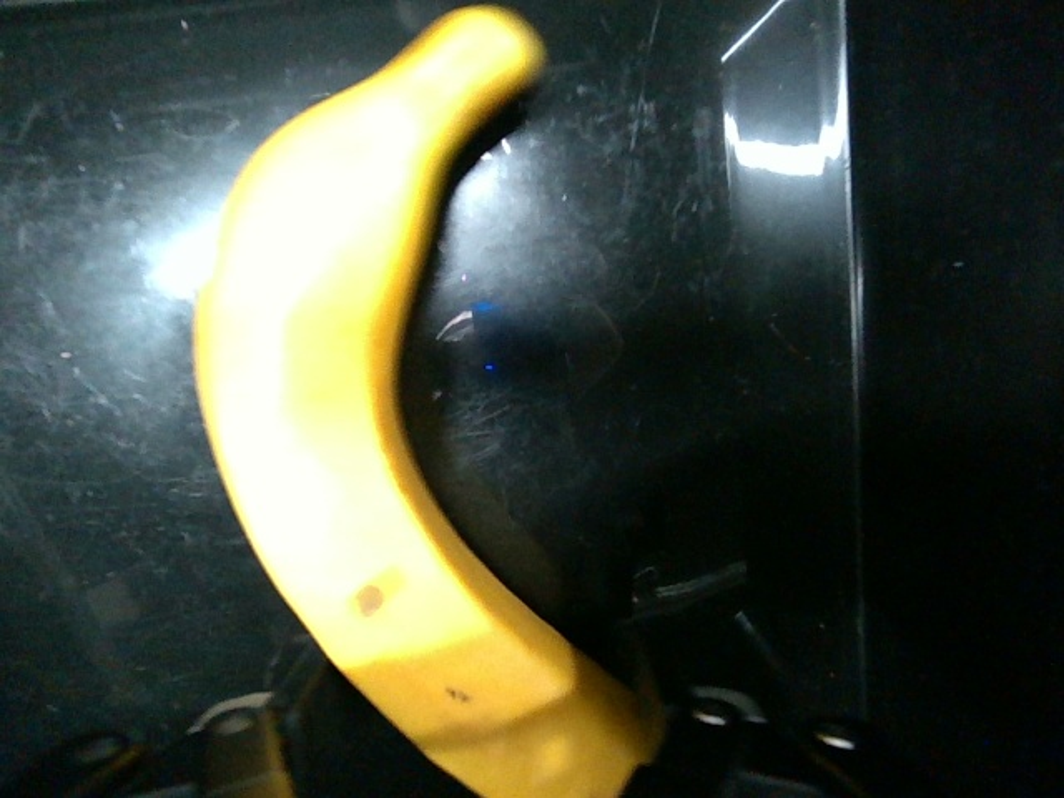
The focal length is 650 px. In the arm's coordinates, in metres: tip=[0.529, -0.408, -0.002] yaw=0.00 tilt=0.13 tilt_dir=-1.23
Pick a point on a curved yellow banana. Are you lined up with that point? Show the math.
Curved yellow banana: pixel (334, 206)
Going straight down, the gripper lands at: (496, 649)
Gap right in the image ≈ -0.027 m
Gap up in the image ≈ 0.107 m
Image right, in the arm's axes = (cos(yaw), sin(yaw)) = (cos(0.00), sin(0.00)) = (1.000, 0.000)
Image up, in the arm's axes = (-sin(yaw), cos(yaw)) = (0.000, 1.000)
Move = gap right × image right + gap up × image up = -0.027 × (1.000, 0.000) + 0.107 × (0.000, 1.000) = (-0.027, 0.107) m
New position = tip + move = (0.529, -0.408) + (-0.027, 0.107) = (0.502, -0.301) m
Distance to move = √((-0.027)² + 0.107²) = 0.110 m
Lined up (within 0.02 m)? 0.110 ≥ 0.02, so no
